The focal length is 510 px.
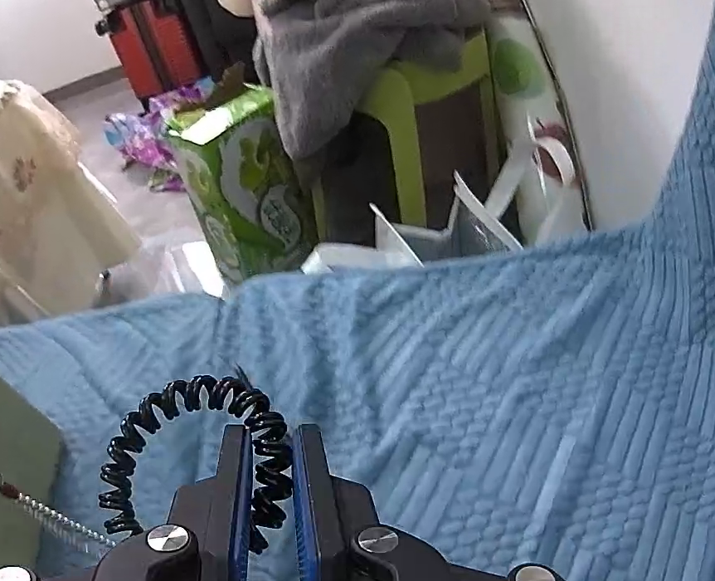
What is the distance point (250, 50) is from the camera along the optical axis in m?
1.333

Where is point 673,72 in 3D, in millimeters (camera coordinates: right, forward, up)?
(325, 404, 213)

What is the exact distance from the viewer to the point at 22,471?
0.894 feet

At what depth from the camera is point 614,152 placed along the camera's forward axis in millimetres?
585

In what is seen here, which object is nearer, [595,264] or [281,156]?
[595,264]

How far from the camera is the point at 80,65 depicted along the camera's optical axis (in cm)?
196.7

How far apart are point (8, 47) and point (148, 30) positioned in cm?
110.7

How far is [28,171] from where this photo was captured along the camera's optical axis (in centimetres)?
68.6

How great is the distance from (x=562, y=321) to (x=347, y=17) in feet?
1.427

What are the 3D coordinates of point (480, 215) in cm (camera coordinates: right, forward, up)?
(15.8, 63.0, 9.4)

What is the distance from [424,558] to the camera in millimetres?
75

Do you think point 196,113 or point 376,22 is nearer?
point 376,22

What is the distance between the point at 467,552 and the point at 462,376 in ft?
0.392

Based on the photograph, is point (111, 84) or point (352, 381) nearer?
point (352, 381)

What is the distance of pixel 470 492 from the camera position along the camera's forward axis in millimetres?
284

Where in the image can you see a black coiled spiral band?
(172, 406)

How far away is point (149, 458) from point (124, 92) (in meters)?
2.030

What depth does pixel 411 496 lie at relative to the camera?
0.285m
